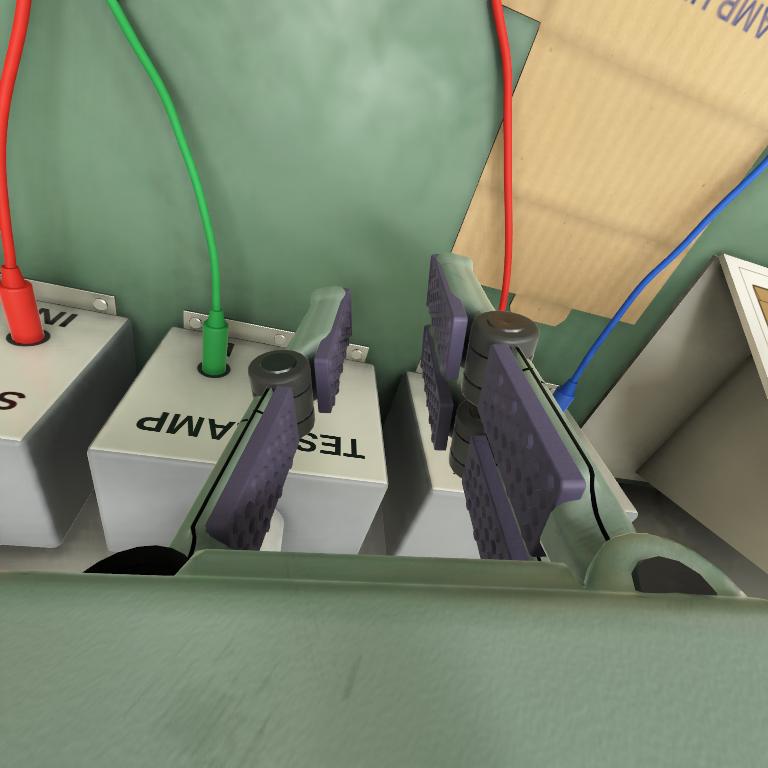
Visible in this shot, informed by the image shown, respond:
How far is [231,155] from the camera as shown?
0.183m

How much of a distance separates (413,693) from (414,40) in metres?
0.214

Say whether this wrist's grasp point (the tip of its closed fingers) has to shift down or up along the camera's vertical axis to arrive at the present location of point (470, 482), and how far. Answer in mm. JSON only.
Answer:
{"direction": "down", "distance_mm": 40}

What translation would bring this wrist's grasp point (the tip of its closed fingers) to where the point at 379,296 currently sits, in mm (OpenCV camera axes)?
(-4, -36, 103)

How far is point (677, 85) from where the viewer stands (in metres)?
0.180

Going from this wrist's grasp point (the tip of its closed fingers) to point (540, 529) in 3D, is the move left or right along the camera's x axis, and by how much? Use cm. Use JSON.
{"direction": "right", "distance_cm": 2.2}

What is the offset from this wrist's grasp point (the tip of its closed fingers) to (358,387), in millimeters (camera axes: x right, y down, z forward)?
(-16, 18, 106)

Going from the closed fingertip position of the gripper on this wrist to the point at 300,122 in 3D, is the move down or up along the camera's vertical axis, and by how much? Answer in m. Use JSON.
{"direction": "up", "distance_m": 0.102}

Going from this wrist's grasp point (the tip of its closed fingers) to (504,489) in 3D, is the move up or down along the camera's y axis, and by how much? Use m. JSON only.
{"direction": "down", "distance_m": 0.038}

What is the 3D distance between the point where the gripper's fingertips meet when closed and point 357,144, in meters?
0.112

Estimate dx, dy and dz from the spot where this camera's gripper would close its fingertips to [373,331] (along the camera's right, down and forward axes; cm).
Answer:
(-0.8, -1.7, 11.7)

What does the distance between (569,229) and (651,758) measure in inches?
9.21

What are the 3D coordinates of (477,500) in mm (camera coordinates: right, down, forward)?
(22, 27, 91)

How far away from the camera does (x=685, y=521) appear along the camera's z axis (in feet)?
1.205

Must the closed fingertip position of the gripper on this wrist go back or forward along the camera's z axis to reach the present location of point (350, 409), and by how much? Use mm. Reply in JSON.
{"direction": "forward", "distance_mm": 88}

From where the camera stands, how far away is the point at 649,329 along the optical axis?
264 mm

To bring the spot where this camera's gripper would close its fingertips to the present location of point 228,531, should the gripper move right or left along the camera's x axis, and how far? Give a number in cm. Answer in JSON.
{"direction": "left", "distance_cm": 2.5}

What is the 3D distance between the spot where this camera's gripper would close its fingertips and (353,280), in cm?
10.7

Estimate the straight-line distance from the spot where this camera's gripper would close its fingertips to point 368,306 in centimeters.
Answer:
11.1

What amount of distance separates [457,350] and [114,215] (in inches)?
7.63
